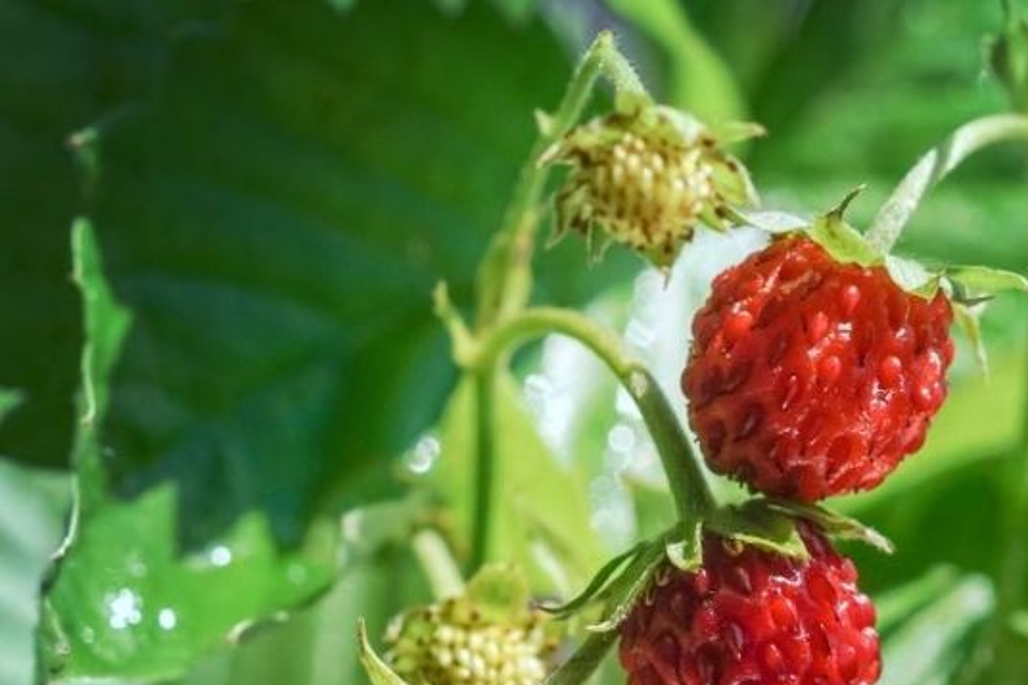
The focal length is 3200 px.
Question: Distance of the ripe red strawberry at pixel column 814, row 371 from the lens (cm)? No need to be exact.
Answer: 15

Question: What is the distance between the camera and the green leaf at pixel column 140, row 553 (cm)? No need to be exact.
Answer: 18

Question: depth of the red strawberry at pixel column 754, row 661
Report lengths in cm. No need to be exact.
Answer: 15

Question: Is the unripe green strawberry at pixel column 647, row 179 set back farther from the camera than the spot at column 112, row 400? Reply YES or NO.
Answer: NO

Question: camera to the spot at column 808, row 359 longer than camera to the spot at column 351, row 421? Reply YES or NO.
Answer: NO

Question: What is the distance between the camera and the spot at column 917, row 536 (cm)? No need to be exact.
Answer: 20

